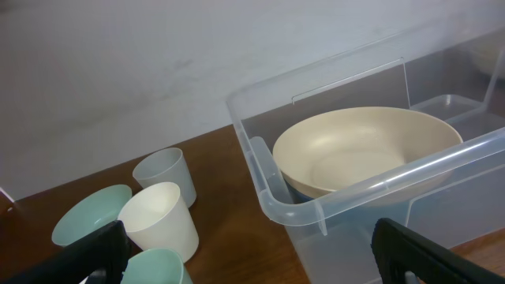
Which vertical line of a 3x3 composition grid lies closer to the beige bowl seen at [349, 143]: left or right?
[A] right
[B] left
-> A
Suppose a fan blew on the container seen at [411, 71] from the side that faces the centre of the picture. Which way would it get pushed, left or right?
[A] left
[B] right
-> B
Relative to the beige bowl seen at [349, 143], is the camera's pointing error a leftward one?
[A] yes
[B] no
-> A
